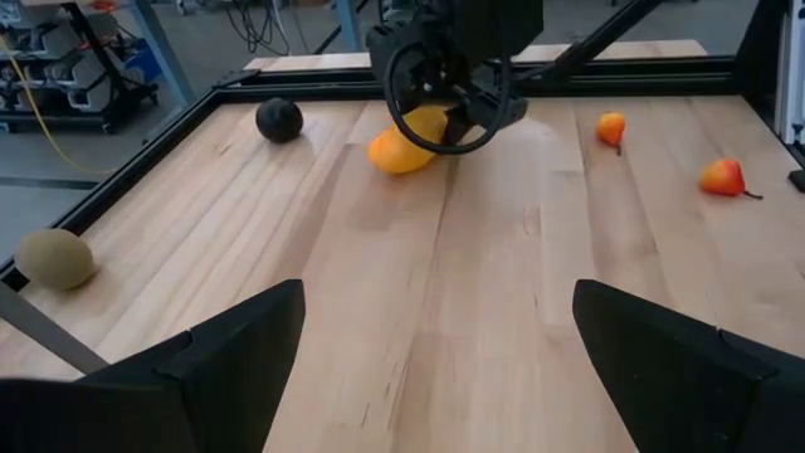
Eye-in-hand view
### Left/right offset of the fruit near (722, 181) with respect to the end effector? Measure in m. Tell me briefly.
0.273 meters right.

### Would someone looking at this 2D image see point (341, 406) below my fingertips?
Yes.

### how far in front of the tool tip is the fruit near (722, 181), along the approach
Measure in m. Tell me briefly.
Looks like 0.260 meters.

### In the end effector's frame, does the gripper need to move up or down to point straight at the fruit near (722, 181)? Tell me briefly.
Shift down.

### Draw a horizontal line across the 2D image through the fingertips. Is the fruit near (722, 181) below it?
No.

